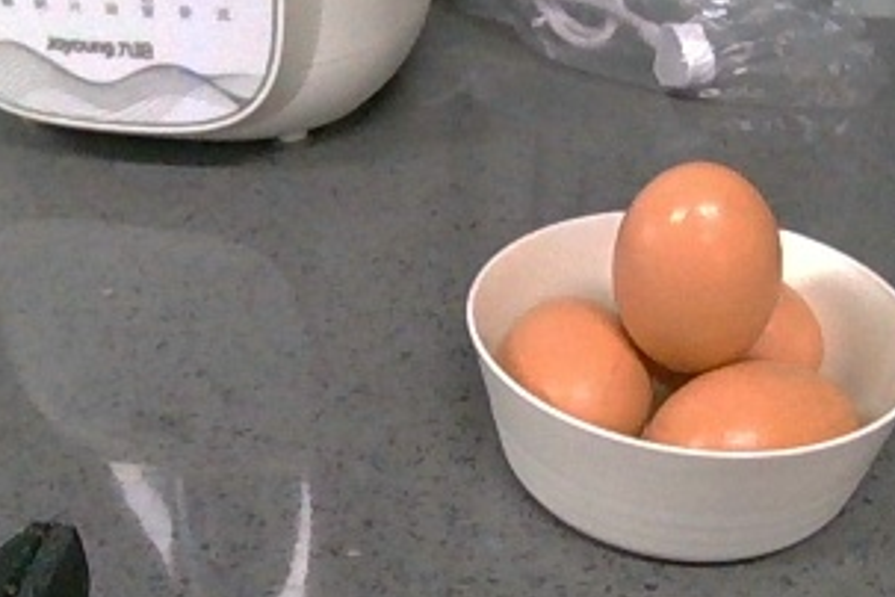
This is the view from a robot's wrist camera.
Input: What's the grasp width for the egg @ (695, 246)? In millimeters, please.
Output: 42 mm
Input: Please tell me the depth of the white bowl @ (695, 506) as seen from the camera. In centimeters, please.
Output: 27.4 cm
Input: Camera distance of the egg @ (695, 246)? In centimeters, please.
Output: 28.9 cm
